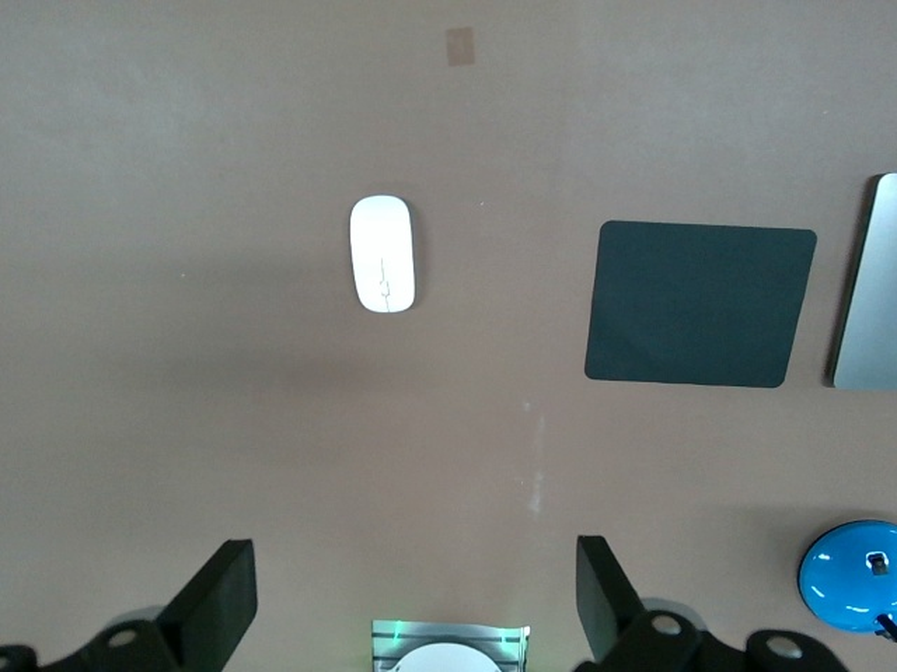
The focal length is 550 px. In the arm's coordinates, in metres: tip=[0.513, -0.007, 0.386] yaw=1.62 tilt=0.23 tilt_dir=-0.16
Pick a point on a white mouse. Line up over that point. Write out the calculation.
White mouse: at (381, 217)
Going straight down, the gripper lands at: (460, 280)
Error right in the picture: about -0.072 m
Error up in the picture: about 0.064 m
Picture right, in the arm's axes = (cos(yaw), sin(yaw)) = (cos(1.62), sin(1.62)) = (-0.049, 0.999)
Picture up, in the arm's axes = (-sin(yaw), cos(yaw)) = (-0.999, -0.049)
Move = error right * picture right + error up * picture up = -0.072 * (-0.049, 0.999) + 0.064 * (-0.999, -0.049) = (-0.060, -0.075) m
New position = tip + move = (0.513, -0.007) + (-0.060, -0.075) = (0.453, -0.082) m
Length of the move = sqrt((-0.060)^2 + (-0.075)^2) = 0.096 m
Lined up before the move (within 0.02 m)? 0.096 >= 0.02, so no
